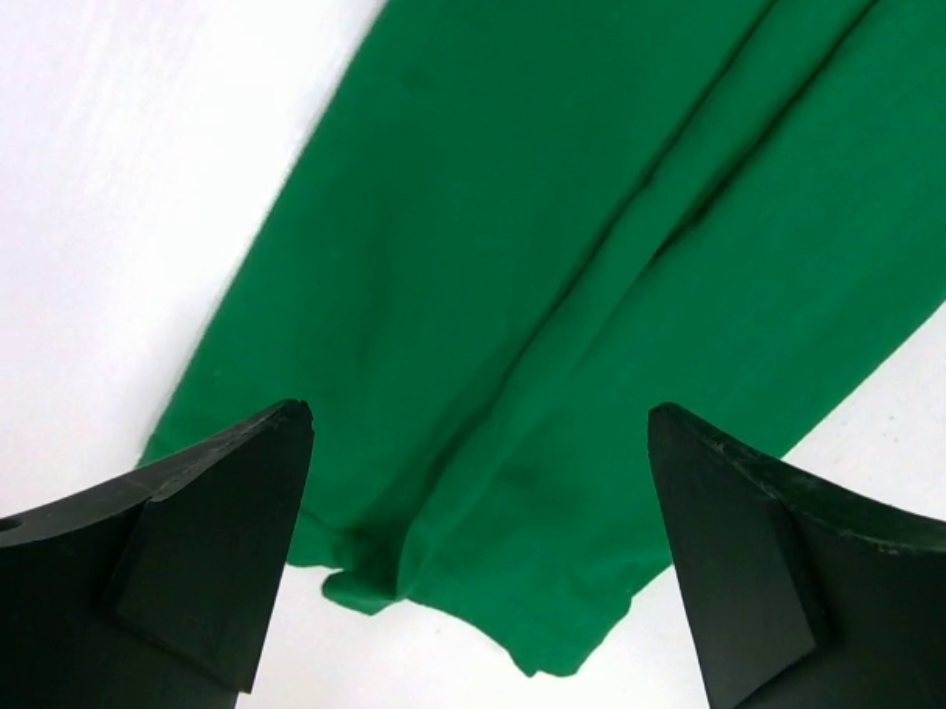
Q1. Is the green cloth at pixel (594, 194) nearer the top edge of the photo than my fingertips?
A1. Yes.

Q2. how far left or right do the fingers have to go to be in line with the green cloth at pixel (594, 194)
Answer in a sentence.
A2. Seen from the wrist camera, the green cloth is offset from the fingertips by 3.5 centimeters to the right.

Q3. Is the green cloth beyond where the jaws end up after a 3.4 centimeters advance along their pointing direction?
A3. Yes.

